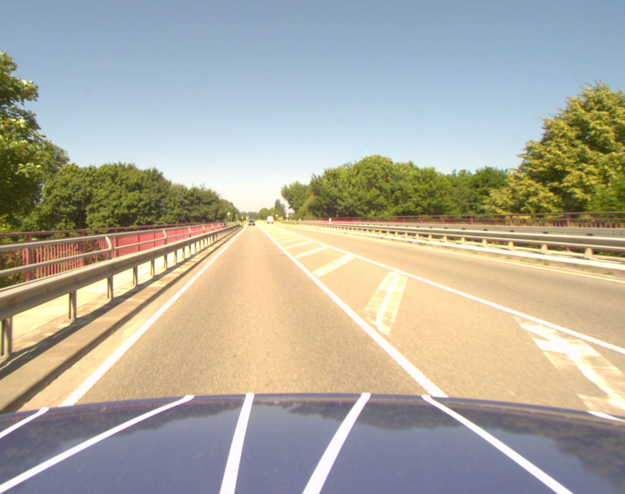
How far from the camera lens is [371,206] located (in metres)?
61.5

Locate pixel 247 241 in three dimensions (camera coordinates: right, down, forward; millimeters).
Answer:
(-4816, -346, 24152)

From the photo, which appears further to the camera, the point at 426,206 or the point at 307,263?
the point at 426,206

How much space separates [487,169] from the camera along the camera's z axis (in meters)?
73.0

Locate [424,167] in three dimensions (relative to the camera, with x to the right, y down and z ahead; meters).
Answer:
(20.93, -15.55, 70.49)

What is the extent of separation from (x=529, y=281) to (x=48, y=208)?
49703 mm

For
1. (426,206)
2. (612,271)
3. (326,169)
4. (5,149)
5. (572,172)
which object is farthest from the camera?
(426,206)

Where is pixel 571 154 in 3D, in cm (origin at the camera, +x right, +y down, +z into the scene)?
(1053, -395, 1629)

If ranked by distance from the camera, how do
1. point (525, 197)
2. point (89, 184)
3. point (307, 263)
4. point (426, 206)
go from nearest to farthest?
point (307, 263) < point (525, 197) < point (89, 184) < point (426, 206)

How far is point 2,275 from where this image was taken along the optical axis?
5514 millimetres

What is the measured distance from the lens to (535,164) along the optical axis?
17099 mm

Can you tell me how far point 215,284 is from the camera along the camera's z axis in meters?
8.69

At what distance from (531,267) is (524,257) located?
1.04 meters

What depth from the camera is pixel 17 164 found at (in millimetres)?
6913

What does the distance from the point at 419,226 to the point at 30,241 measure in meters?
17.2

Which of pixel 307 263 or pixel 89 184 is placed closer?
pixel 307 263

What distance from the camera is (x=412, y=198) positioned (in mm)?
67194

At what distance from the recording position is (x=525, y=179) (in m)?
17.7

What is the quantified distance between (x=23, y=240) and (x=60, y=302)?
3.35 meters

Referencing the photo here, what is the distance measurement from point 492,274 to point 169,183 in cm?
4597

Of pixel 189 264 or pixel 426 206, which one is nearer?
pixel 189 264

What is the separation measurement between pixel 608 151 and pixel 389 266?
1147 centimetres

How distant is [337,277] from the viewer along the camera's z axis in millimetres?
9682
